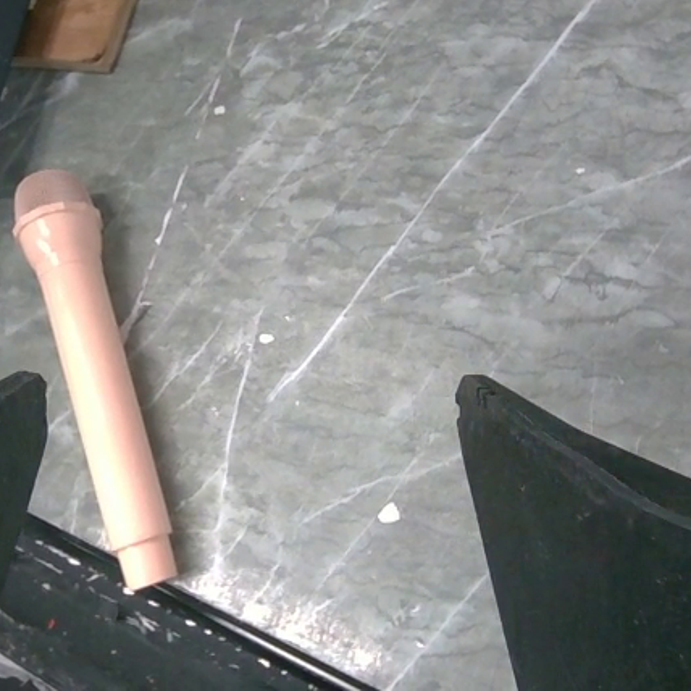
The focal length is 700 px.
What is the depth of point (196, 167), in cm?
40.9
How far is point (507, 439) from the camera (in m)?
0.12
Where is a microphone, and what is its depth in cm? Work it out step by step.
Position in the image: (54, 210)
Endpoints: (40, 171), (165, 578)
Size in the image = sqrt((165 - 40)^2 + (578 - 171)^2) = 426 px
Actual size: about 22.9 cm
Depth = focal length * actual size / size in the image = 700 * 22.9 / 426 = 37.6 cm
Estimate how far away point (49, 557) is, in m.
0.38
